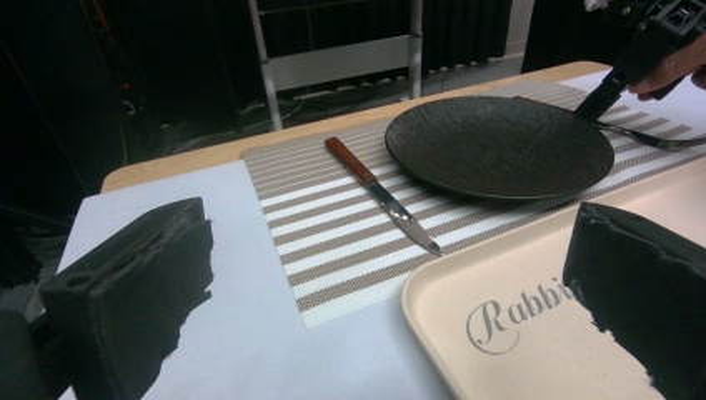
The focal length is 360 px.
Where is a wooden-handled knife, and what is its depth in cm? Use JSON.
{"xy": [378, 192], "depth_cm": 32.5}
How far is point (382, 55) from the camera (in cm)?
176.0
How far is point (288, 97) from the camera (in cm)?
215.1
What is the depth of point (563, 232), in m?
0.27
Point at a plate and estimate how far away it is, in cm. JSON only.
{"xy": [498, 147], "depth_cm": 36.7}
